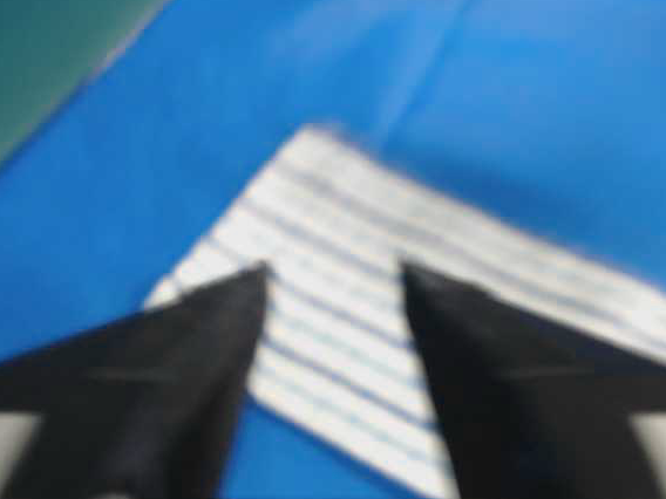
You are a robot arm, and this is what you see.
point 319,350 further from lens than point 429,79
1) Yes
2) No
2
Guess how far point 259,490 is from the lens.
1) 29 cm
2) 43 cm
3) 66 cm
1
how far away is point 638,104 from the camera in this shot
1) 41 cm
2) 27 cm
1
For point 359,337 and point 418,94, whose distance to the camera is larger?
1) point 359,337
2) point 418,94
2
In this picture, how far from the camera is point 153,142?
1) 38 cm
2) 341 cm
3) 164 cm
4) 78 cm
1
Measure point 429,79 to point 638,104, straight line.
1) 7 cm
2) 18 cm
3) 30 cm
4) 11 cm
4
What is the Euclidean distance between point 418,94 and point 259,490?
1) 33 cm
2) 23 cm
2
